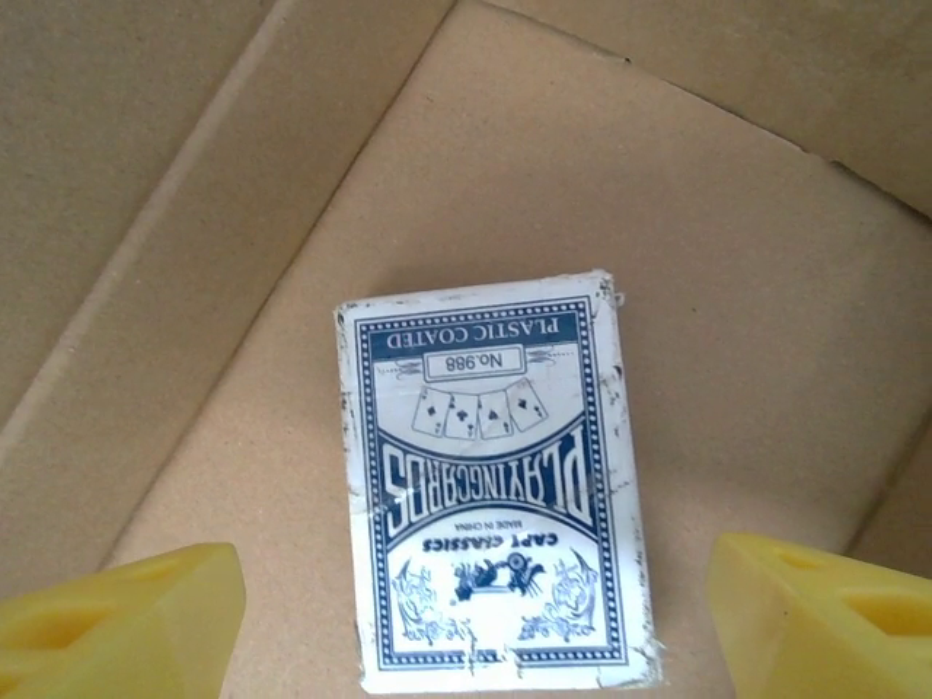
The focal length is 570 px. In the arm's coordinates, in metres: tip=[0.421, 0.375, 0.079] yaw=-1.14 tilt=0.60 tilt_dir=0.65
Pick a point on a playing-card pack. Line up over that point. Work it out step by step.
Playing-card pack: at (500, 567)
Going straight down, the gripper lands at: (494, 533)
Error right in the picture ≈ 0.000 m
Error up in the picture ≈ -0.007 m
Picture right, in the arm's axes = (cos(yaw), sin(yaw)) = (cos(-1.14), sin(-1.14)) = (0.418, -0.909)
Picture up, in the arm's axes = (-sin(yaw), cos(yaw)) = (0.909, 0.418)
Move = error right × picture right + error up × picture up = 0.000 × (0.418, -0.909) + (-0.007) × (0.909, 0.418) = (-0.006, -0.003) m
Target = tip + move = (0.421, 0.375) + (-0.006, -0.003) = (0.415, 0.372) m
Distance to move = √((-0.006)² + (-0.003)²) = 0.007 m
Lined up to begin with (within 0.02 m)? 0.007 < 0.02, so yes
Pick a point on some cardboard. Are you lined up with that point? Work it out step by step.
Cardboard: at (529, 156)
Going straight down, the gripper lands at: (494, 533)
Error right in the picture ≈ 0.010 m
Error up in the picture ≈ 0.096 m
Picture right, in the arm's axes = (cos(yaw), sin(yaw)) = (cos(-1.14), sin(-1.14)) = (0.418, -0.909)
Picture up, in the arm's axes = (-sin(yaw), cos(yaw)) = (0.909, 0.418)
Move = error right × picture right + error up × picture up = 0.010 × (0.418, -0.909) + 0.096 × (0.909, 0.418) = (0.091, 0.031) m
Target = tip + move = (0.421, 0.375) + (0.091, 0.031) = (0.512, 0.406) m
Distance to move = √(0.091² + 0.031²) = 0.096 m
Lined up (within 0.02 m)? 0.096 ≥ 0.02, so no
